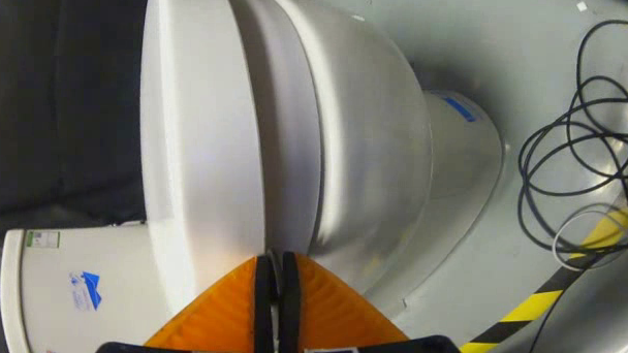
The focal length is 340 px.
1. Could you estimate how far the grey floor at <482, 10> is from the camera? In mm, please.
~432 mm
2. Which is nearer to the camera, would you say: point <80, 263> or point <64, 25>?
point <80, 263>
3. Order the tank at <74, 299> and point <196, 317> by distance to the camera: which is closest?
point <196, 317>
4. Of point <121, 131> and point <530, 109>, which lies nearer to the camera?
point <530, 109>
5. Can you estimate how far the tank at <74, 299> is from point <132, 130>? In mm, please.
~775 mm
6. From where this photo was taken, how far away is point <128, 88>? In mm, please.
~884 mm
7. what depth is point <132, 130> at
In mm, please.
~1010 mm
